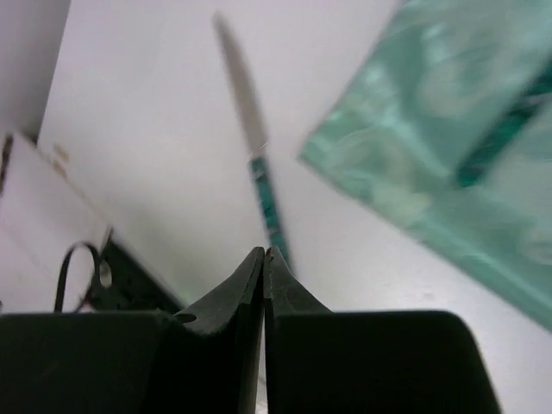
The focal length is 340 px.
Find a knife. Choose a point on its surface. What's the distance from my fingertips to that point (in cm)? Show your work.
Where the fingertips would meet: pixel (265, 253), depth ≈ 14.9 cm
Knife: pixel (250, 129), depth ≈ 26.3 cm
Forward = object depth - fingertip depth = 26.3 - 14.9 = 11.4 cm
Right of the fingertips ≈ -1.6 cm
Down from the fingertips ≈ -8.1 cm
Straight-line distance = sqrt(forward^2 + right^2 + down^2) = sqrt(11.4^2 + (-1.6)^2 + (-8.1)^2) = 14.1 cm
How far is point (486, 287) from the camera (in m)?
0.210
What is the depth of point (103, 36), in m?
0.316
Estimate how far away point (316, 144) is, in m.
0.242
